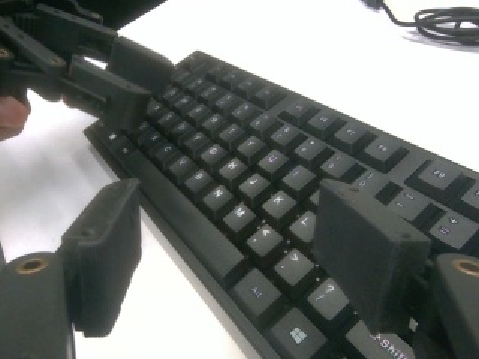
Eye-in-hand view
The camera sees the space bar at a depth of 16.2 centimetres.
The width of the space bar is 1.8 centimetres.
